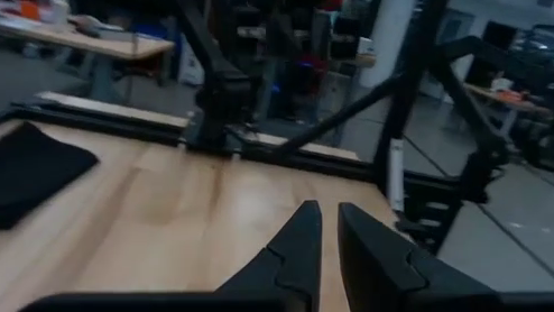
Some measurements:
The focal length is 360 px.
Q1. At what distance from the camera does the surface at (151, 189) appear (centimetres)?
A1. 57.0 cm

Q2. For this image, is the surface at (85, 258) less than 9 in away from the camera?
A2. nope

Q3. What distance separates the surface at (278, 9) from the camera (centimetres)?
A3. 50.8 cm

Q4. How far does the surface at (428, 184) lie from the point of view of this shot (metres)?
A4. 0.797 m

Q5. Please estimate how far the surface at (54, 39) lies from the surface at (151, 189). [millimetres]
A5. 1796 mm

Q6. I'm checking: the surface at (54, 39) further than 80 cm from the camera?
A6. yep

